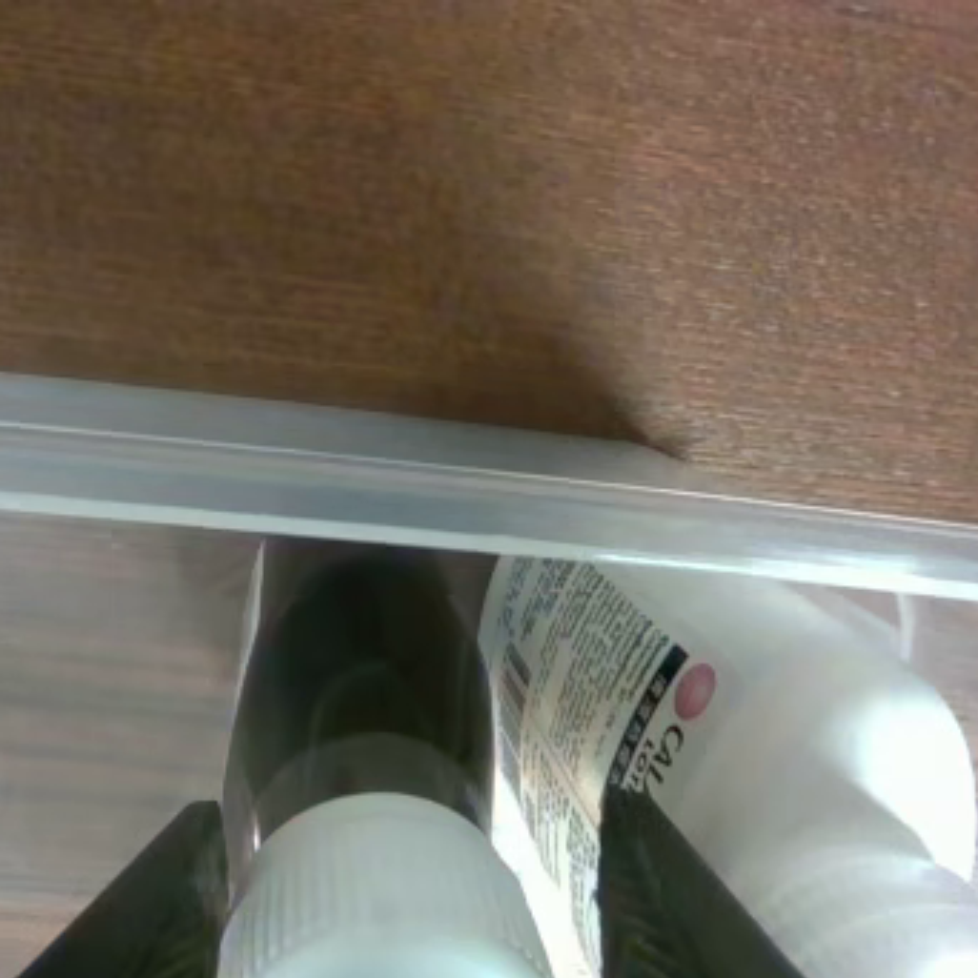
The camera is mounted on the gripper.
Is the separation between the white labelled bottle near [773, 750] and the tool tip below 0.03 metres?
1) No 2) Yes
1

